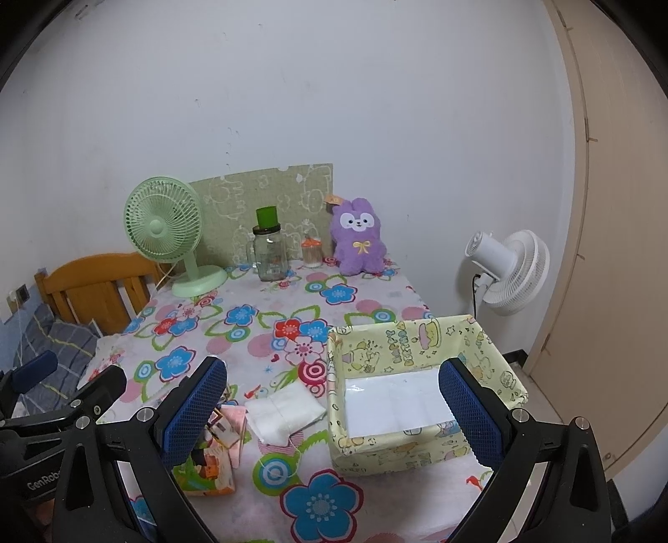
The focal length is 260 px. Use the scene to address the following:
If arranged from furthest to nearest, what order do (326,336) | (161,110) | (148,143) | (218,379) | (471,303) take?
(471,303), (148,143), (161,110), (326,336), (218,379)

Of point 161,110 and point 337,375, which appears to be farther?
point 161,110

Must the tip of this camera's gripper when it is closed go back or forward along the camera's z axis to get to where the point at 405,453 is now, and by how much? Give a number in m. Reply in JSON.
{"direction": "forward", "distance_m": 0.058}

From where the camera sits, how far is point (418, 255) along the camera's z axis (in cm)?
81.5

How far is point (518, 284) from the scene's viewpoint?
22.96 inches

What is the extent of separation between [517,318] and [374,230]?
901 mm

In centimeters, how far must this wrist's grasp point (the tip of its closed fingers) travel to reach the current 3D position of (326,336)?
32.2

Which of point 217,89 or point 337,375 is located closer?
point 337,375

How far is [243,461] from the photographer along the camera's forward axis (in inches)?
9.40

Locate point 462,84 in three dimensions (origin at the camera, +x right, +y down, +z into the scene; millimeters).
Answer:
(419, -648, 551)

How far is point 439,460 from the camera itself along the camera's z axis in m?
0.215

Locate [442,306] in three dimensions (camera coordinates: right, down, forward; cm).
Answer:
(42.3, 7.6, 91.8)

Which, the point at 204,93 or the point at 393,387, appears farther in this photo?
the point at 204,93

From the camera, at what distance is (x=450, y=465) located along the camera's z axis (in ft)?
0.705

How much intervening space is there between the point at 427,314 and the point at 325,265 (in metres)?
0.333

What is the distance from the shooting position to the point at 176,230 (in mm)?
492

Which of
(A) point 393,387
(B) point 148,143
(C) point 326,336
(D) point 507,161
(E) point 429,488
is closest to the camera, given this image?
(E) point 429,488

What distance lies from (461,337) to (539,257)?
48.1cm

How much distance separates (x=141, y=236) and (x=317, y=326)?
45.7 centimetres

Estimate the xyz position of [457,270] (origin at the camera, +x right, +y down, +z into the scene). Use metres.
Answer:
(0.455, -0.059, 0.852)

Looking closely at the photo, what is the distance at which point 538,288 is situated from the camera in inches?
21.30

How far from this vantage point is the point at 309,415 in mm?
278

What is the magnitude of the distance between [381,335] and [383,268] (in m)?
0.385

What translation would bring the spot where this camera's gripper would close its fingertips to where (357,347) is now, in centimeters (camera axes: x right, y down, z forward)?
(3.0, 3.9, 18.3)

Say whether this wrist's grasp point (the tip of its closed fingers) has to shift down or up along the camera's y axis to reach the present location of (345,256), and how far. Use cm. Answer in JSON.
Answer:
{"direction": "up", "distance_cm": 11.3}

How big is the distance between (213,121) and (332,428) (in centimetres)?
77.6

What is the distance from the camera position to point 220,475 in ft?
0.660
